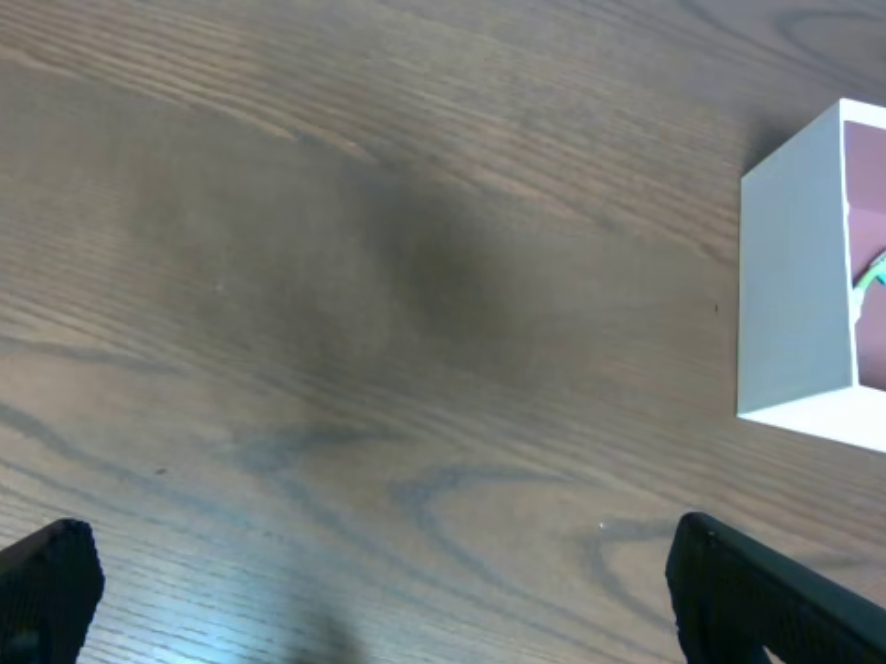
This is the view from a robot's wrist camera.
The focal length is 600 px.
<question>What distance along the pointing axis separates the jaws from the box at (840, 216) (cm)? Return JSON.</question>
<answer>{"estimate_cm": 26.9}</answer>
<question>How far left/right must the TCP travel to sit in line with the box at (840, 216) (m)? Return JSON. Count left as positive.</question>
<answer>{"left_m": -0.271}</answer>
